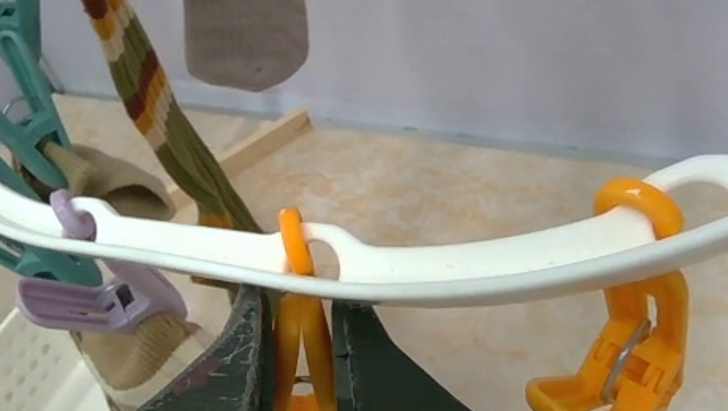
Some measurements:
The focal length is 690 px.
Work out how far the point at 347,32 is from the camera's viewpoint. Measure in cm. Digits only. 66.1
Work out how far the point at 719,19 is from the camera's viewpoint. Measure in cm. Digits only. 51.4
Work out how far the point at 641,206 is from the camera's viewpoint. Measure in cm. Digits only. 11.0
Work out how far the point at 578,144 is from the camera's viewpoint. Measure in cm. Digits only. 63.2
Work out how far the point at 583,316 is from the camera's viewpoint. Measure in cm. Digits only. 50.2
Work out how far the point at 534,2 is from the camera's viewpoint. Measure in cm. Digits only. 56.3
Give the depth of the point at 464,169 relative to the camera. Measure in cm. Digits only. 63.5
